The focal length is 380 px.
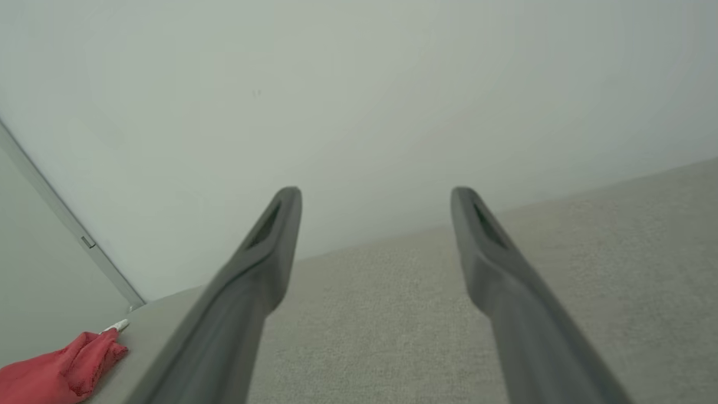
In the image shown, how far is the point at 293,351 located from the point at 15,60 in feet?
2.92

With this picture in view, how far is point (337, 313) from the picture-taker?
1.345 feet

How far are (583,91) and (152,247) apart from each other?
3.175ft

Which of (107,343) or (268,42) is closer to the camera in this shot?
(107,343)

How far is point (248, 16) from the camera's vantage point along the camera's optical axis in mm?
596

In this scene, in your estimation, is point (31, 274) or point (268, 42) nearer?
point (268, 42)

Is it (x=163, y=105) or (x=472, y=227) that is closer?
(x=472, y=227)

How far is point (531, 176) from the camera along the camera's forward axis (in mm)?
599

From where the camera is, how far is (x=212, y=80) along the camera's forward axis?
669 mm

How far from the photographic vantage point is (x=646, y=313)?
10.16 inches

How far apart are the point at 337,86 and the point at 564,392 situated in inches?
23.69

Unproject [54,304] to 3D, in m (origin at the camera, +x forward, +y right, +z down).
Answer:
(0.874, -0.704, 0.238)

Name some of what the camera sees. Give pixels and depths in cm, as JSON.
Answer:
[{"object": "garment", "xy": [34, 391], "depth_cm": 44.6}]

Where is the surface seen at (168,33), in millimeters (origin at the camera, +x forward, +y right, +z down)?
(648, -338, -300)

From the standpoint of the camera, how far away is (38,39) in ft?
2.39

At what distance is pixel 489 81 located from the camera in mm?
547

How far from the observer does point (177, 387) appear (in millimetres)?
61

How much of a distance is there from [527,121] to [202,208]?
0.67m
